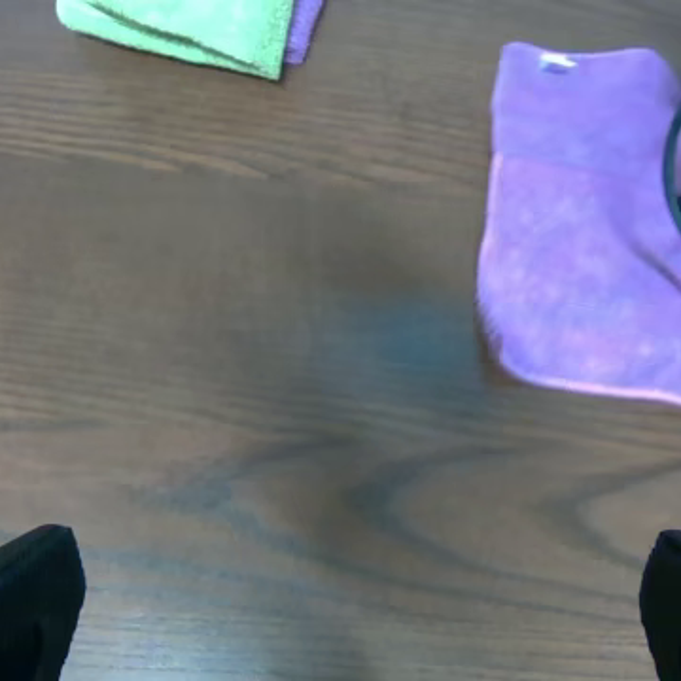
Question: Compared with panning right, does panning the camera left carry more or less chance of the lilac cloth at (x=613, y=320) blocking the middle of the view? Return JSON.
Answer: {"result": "less"}

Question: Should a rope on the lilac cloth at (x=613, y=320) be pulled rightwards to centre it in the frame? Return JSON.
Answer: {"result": "no"}

